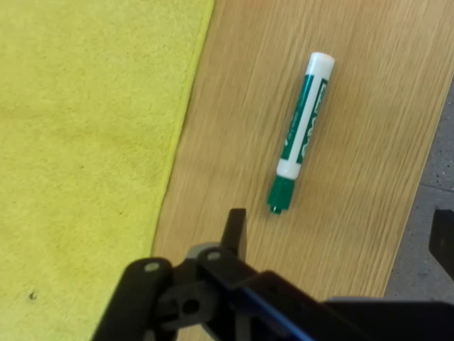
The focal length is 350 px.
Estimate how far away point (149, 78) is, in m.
0.253
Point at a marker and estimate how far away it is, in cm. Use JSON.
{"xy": [301, 125], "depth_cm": 25.7}
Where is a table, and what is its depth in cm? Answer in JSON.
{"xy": [363, 142], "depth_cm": 27.6}
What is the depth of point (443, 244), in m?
0.149
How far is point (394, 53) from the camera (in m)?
0.272
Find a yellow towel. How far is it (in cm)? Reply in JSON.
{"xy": [75, 142], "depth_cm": 25.2}
